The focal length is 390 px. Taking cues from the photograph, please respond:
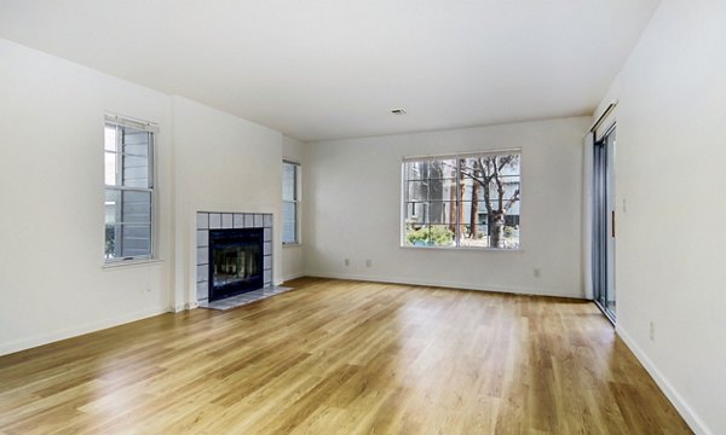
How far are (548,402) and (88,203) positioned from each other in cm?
412

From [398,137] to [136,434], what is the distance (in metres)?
5.43

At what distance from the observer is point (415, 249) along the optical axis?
6375 mm

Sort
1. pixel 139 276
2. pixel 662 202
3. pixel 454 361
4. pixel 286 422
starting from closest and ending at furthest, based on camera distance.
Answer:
pixel 286 422
pixel 662 202
pixel 454 361
pixel 139 276

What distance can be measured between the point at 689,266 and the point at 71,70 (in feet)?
16.1

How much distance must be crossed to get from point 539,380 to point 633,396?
0.53 metres

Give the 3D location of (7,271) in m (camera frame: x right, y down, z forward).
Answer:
(-2.82, 0.43, 3.12)

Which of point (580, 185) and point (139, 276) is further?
point (580, 185)

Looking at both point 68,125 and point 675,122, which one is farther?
point 68,125

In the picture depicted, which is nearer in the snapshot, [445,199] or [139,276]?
[139,276]

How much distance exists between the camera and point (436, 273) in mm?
6219

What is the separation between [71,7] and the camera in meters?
2.64

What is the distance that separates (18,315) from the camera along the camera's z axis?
3.19m

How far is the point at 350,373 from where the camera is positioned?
275cm

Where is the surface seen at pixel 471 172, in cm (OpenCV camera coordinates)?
(167, -70, 606)

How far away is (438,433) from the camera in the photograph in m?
1.99

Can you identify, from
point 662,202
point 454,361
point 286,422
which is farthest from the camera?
point 454,361

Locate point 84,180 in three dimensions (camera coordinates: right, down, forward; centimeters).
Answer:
(-260, -34, 366)

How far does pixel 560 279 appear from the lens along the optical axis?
548 centimetres

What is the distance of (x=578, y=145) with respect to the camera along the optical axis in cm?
537

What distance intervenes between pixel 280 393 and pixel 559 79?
3808 mm

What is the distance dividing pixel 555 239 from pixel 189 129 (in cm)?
504

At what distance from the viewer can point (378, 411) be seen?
7.26 feet
